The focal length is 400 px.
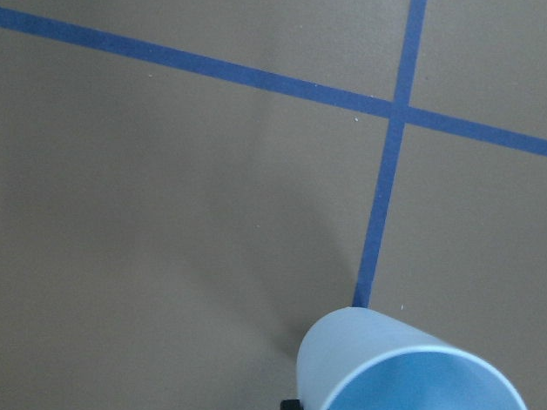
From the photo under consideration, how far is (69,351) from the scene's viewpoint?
0.705ft

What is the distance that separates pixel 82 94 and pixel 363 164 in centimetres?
15.8

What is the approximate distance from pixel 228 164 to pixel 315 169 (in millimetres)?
49

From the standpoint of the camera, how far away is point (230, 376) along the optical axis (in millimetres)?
228

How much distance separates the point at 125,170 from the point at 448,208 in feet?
0.614

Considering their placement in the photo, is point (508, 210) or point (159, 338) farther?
point (508, 210)

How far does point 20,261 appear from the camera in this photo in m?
0.210

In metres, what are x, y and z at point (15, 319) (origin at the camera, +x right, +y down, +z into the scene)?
(-0.135, 0.060, 0.211)

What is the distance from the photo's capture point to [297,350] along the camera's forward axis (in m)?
0.233

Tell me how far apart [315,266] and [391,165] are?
74 millimetres

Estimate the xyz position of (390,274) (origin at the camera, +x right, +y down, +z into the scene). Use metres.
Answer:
(0.069, 0.041, 0.239)

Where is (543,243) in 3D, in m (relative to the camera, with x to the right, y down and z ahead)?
(0.170, 0.024, 0.253)

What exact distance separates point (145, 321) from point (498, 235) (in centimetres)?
21.5

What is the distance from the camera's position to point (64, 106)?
0.692 feet

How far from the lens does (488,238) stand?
24.8 centimetres

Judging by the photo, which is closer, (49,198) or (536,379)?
(49,198)

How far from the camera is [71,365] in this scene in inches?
8.48

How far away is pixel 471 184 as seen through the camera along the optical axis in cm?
24.5

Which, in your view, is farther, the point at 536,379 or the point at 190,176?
the point at 536,379

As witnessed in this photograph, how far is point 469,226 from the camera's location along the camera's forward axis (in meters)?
0.246

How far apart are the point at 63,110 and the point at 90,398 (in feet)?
0.507
